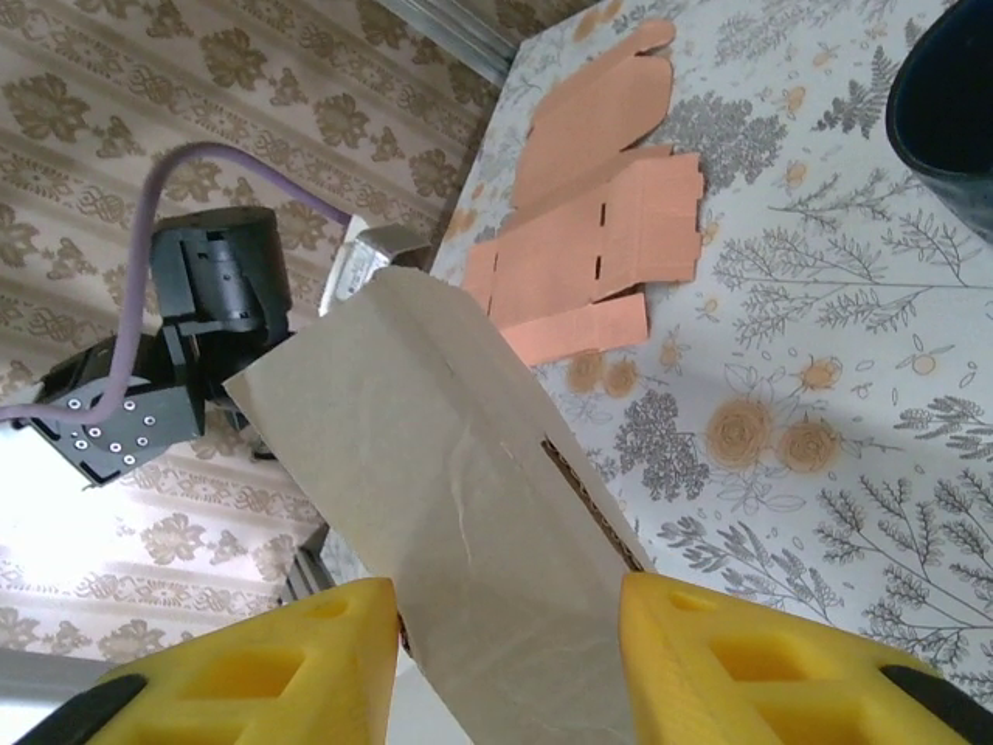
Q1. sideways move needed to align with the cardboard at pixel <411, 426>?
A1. 1.5 cm to the left

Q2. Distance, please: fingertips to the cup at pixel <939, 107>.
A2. about 26.8 cm

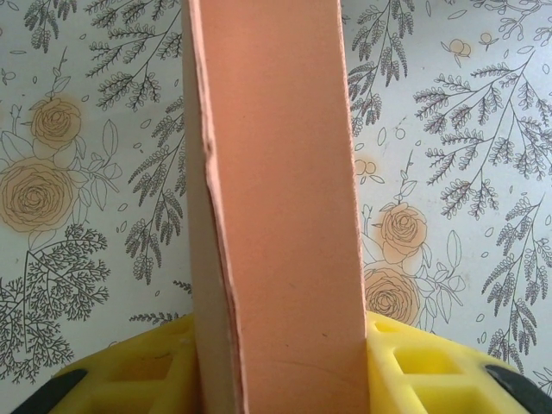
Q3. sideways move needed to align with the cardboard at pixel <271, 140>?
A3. 0.3 cm to the left

